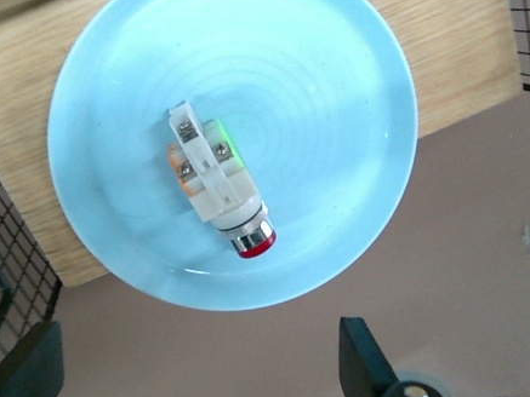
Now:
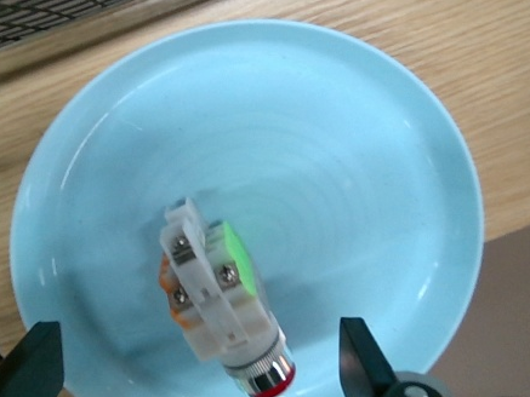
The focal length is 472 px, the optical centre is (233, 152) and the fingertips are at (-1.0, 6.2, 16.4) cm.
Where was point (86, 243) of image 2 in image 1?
[106, 142]
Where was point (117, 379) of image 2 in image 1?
[134, 255]
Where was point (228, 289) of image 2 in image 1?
[223, 161]
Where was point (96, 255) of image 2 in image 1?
[114, 152]
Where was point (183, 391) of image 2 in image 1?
[186, 264]
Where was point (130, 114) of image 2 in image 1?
[137, 32]
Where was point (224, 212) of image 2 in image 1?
[215, 112]
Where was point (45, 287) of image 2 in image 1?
[75, 180]
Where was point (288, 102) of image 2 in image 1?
[263, 21]
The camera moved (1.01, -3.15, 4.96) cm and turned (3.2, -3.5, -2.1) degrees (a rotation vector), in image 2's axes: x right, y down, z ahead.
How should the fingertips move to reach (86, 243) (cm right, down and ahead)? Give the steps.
Match in image 1: (106, 142)
Lens distortion: small
With the camera's turn undone = (106, 142) rotated by (-3.2, 3.5, 2.1) degrees = (136, 164)
Shift in y = 164 - 243 = -79 px
Pixels from centre = 164 - 152 = 12 px
Depth = (focal length * move down - pixels from centre * move ahead) / shift = (472 * (-3.15) - 12 * 4.96) / (-79) = (-1486.8 - 59.52) / (-79) = -1546.32 / (-79) = 19.6 cm
Right of the camera = (x - centre x) * depth / focal length = (86 - 233) * 19.6 / 472 = -6.1 cm
Down from the camera = (y - centre y) * depth / focal length = (243 - 152) * 19.6 / 472 = 3.8 cm
Offset = (right, down, depth) - fingertips = (-6.1, 3.8, 19.6) - (-1.0, 6.2, 16.4) = (-5.1, -2.4, 3.2) cm
Between the fingers? no
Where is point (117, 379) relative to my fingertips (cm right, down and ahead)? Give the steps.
Match in image 1: (134, 255)
Lens distortion: small
With the camera's turn undone = (134, 255) rotated by (-3.2, 3.5, 2.1) degrees = (158, 278)
Shift in y = 278 - 379 = -101 px
Pixels from centre = 278 - 152 = 126 px
Depth = (focal length * move down - pixels from centre * move ahead) / shift = (472 * (-3.15) - 126 * 4.96) / (-101) = (-1486.8 - 624.96) / (-101) = -2111.76 / (-101) = 20.9 cm
Right of the camera = (x - centre x) * depth / focal length = (117 - 233) * 20.9 / 472 = -5.1 cm
Down from the camera = (y - centre y) * depth / focal length = (379 - 152) * 20.9 / 472 = 10.1 cm
Offset = (right, down, depth) - fingertips = (-5.1, 10.1, 20.9) - (-1.0, 6.2, 16.4) = (-4.1, 3.9, 4.5) cm
Between the fingers? no
